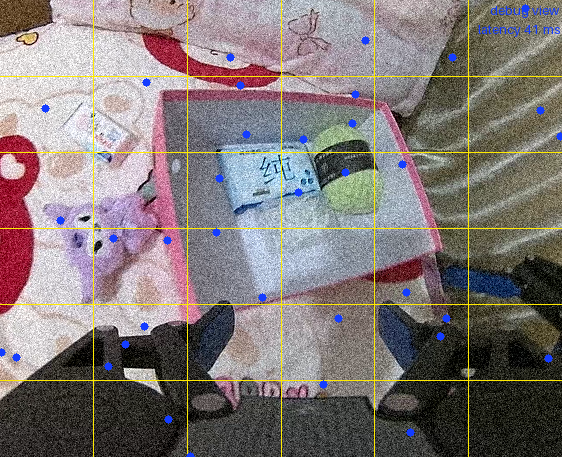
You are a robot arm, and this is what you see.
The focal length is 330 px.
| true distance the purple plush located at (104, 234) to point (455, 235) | 28 inches |
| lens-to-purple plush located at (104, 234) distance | 11 inches |
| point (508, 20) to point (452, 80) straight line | 9 inches |
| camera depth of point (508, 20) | 20 inches |
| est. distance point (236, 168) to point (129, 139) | 5 inches |
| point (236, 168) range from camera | 15 inches |
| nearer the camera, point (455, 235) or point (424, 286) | point (424, 286) |
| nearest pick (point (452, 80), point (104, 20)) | point (104, 20) |
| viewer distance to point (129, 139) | 13 inches |
